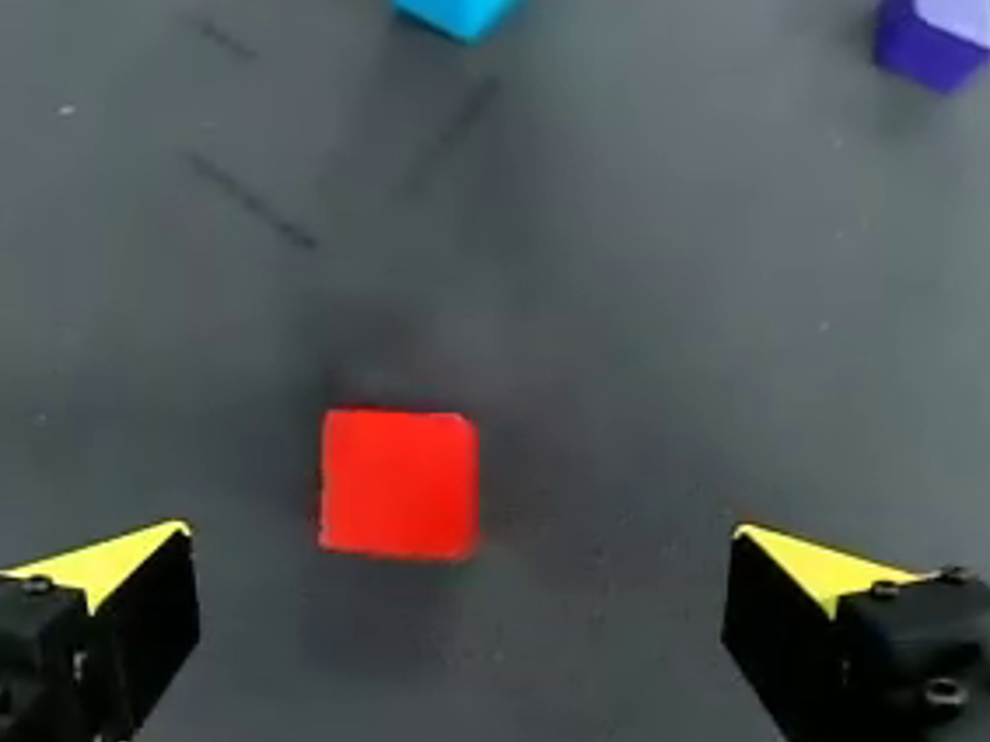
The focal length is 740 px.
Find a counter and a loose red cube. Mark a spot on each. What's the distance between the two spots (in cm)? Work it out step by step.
Counter: pixel (5, 323), depth ≈ 19.9 cm
Loose red cube: pixel (400, 481), depth ≈ 14.8 cm
Difference across the image ≈ 13.2 cm
Depth difference = 19.9 - 14.8 = 5.1 cm
Total distance = √(difference across the image² + depth difference²) = √(13.2² + 5.1²) = 14.2 cm
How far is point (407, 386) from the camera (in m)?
0.184
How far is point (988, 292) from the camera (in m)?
0.175
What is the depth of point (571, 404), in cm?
17.9
